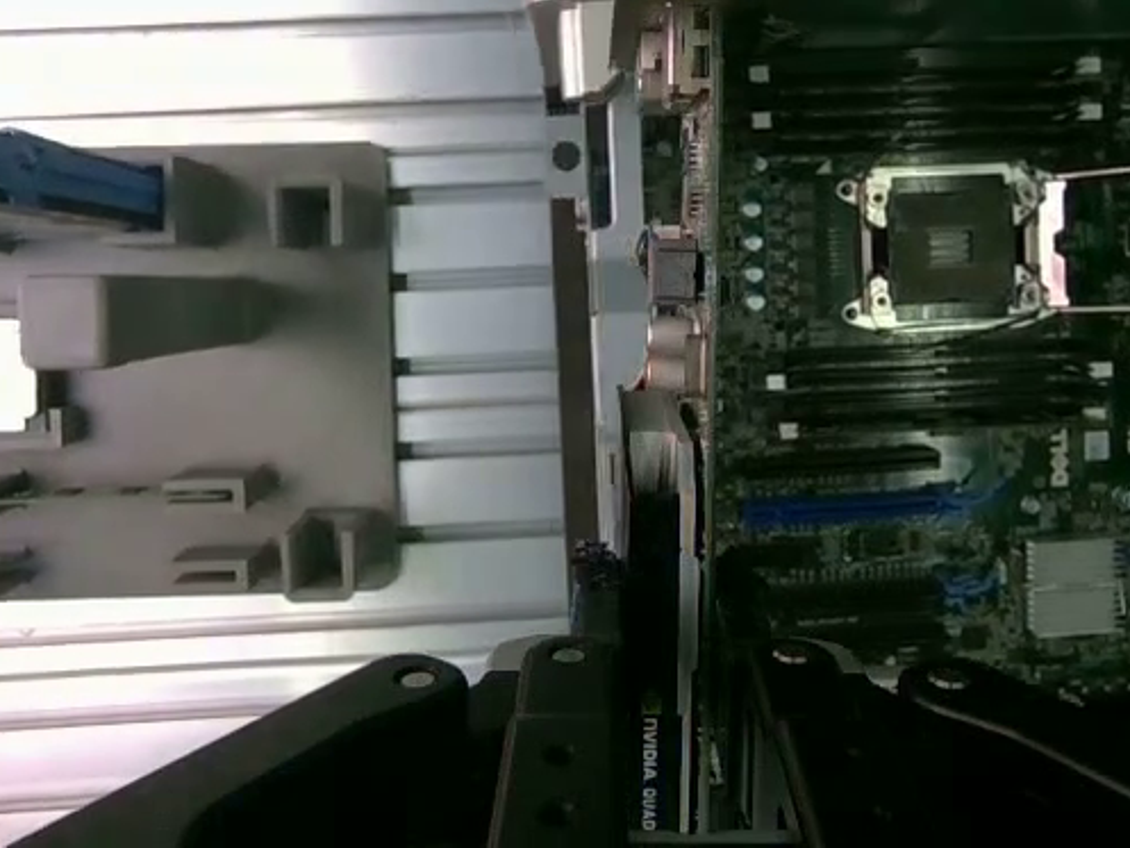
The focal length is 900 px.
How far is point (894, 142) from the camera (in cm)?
40.4
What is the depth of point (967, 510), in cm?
41.2
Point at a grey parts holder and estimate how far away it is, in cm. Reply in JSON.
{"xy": [153, 414], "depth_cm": 41.2}
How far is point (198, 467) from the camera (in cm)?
41.4
